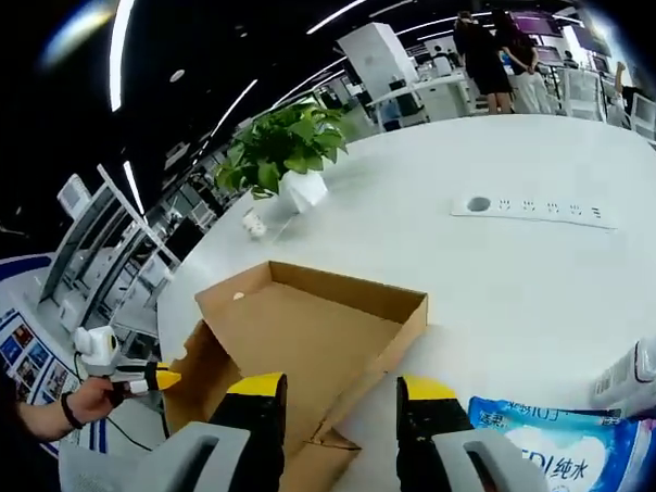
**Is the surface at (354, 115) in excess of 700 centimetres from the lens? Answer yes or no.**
No

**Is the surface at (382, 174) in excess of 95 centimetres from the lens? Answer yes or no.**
No

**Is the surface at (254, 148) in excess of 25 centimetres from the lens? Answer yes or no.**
Yes

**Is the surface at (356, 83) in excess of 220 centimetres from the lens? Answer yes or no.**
Yes

